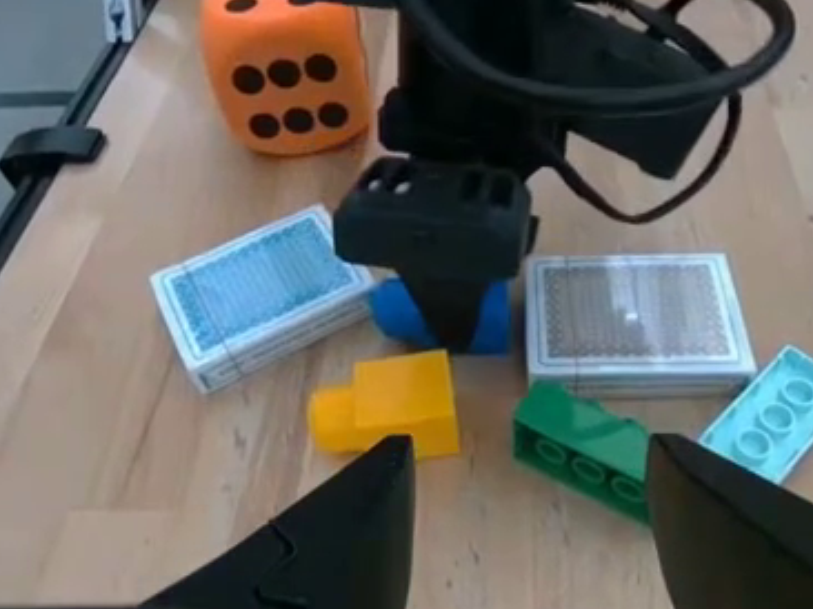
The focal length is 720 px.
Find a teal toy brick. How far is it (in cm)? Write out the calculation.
Pixel: (780, 416)
Edges: (746, 387), (812, 443)
Span in pixels = √((812 - 746)² + (443 - 387)²) = 87 px
Real span ≈ 3.2 cm
Depth = focal length · real span / span in pixels = 720 · 3.2 / 87 = 26.5 cm
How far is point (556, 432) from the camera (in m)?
0.260
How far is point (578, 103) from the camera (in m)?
0.209
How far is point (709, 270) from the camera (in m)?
0.319
